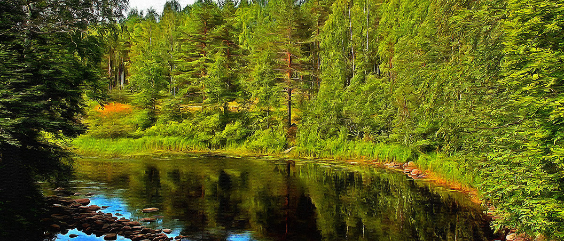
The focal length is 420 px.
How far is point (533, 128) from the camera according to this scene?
8.10 metres

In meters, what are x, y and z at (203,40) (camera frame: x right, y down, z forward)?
(-6.50, -6.62, 34.94)

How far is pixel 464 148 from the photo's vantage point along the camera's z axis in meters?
14.6

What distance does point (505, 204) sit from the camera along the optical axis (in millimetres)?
8641

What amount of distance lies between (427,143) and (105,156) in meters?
18.4

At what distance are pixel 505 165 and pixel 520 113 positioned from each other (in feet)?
3.65

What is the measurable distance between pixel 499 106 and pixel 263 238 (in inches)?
247

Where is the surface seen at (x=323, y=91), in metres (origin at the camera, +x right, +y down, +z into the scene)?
(2.74, -1.91, 27.89)

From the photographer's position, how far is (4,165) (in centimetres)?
1127

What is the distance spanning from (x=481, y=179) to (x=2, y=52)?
458 inches

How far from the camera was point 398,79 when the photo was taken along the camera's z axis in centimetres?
2242

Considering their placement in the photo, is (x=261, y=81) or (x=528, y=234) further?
(x=261, y=81)

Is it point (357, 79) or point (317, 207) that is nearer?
point (317, 207)

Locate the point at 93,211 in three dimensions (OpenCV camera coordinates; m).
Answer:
(-5.29, 2.55, 11.87)

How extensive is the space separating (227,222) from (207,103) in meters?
22.5

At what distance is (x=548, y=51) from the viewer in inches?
304

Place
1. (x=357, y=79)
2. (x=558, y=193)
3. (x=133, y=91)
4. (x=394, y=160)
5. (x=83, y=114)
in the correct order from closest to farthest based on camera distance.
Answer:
(x=558, y=193), (x=83, y=114), (x=394, y=160), (x=357, y=79), (x=133, y=91)

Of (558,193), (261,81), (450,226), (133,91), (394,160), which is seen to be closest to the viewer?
(558,193)

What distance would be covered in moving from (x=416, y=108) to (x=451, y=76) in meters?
4.35

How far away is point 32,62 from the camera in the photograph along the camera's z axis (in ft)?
33.9

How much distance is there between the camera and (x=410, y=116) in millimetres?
20984

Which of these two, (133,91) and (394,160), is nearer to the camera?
(394,160)

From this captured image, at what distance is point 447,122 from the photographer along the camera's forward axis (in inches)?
669
